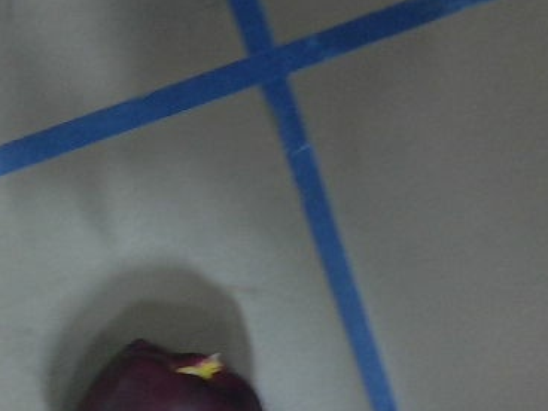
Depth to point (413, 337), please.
276 mm
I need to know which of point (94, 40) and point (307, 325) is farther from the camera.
Point (307, 325)
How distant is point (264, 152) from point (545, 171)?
106 mm
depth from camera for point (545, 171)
266 mm
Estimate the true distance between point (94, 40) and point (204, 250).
82 mm
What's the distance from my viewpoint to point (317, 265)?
259 mm
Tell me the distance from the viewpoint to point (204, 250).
249 mm
